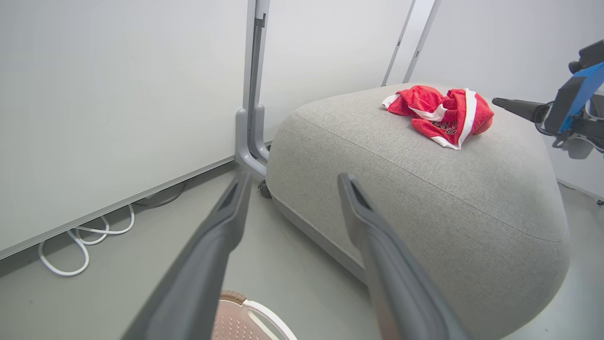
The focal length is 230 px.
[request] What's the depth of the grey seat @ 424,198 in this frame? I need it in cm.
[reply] Approximately 35 centimeters
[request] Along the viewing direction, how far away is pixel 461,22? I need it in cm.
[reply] Approximately 116 centimeters
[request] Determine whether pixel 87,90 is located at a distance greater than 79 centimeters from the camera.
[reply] No
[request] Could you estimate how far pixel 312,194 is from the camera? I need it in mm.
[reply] Approximately 484 millimeters
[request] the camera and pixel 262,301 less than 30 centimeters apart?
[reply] No
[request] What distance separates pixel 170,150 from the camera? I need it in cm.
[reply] Approximately 58 centimeters
